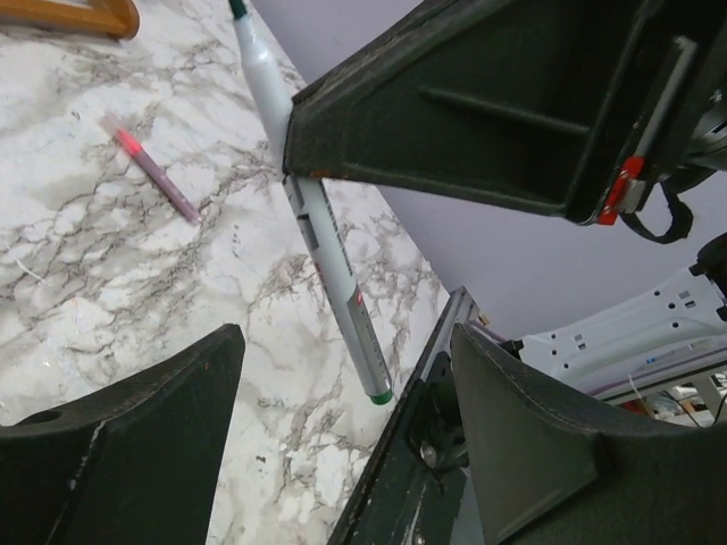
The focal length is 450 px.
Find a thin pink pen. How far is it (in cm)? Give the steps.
Position in the image: (109, 122)
Edge pixels: (104, 116), (200, 222)
Span in pixels = √((200 - 104)² + (222 - 116)²) = 143 px
True span ≈ 12.5 cm
Depth = focal length · true span / span in pixels = 450 · 12.5 / 143 = 39.3 cm
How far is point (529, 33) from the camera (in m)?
0.113
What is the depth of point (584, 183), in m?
0.122
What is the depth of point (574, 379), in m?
0.474
